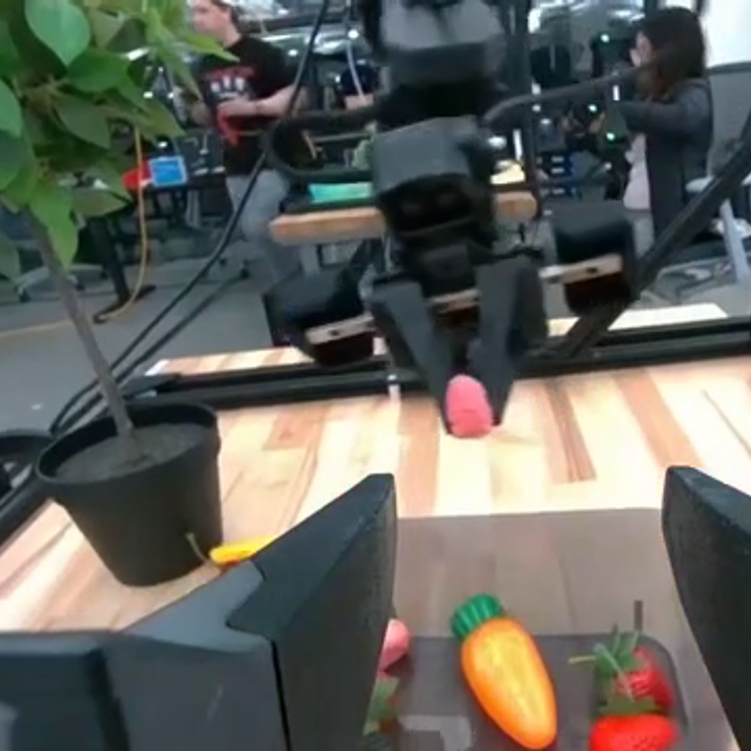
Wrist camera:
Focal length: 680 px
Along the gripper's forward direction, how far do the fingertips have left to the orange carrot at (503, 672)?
6.8 in
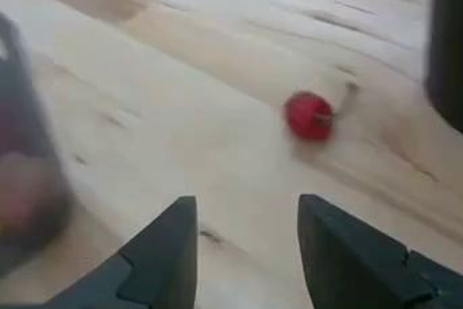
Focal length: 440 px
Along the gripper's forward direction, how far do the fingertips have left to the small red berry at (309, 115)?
3.5 in
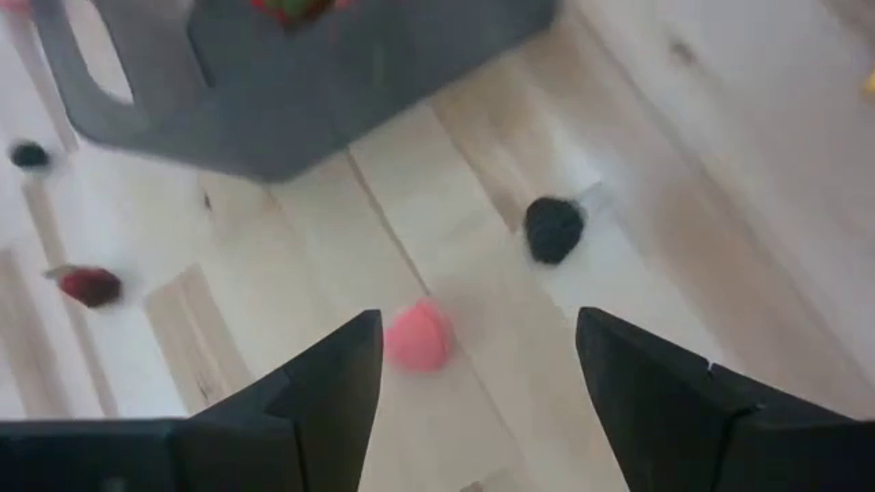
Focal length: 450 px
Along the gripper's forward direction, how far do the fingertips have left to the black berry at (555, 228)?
2.6 in
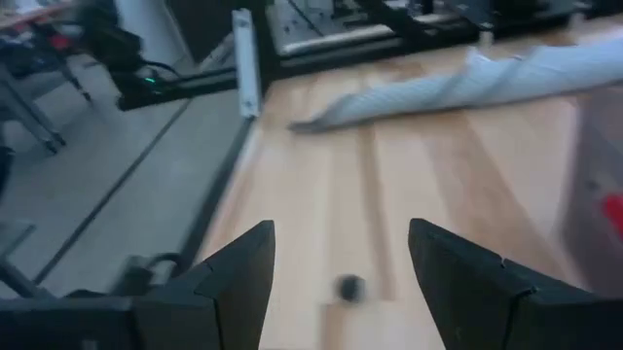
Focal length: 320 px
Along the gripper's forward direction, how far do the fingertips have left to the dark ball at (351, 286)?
2.1 in
